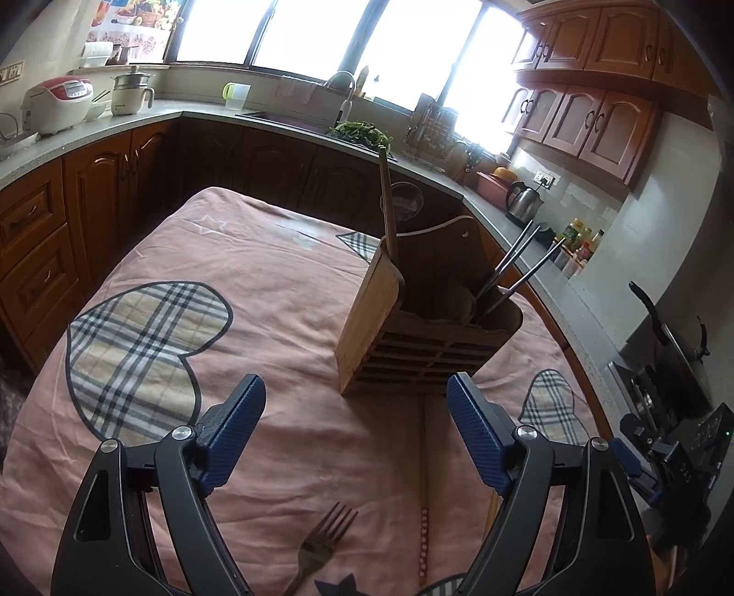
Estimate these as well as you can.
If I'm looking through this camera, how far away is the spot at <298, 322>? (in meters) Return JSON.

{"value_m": 0.316}

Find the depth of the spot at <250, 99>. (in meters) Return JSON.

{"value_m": 1.335}

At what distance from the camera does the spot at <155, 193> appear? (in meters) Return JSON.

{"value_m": 1.038}

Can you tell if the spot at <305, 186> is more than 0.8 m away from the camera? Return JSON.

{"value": true}

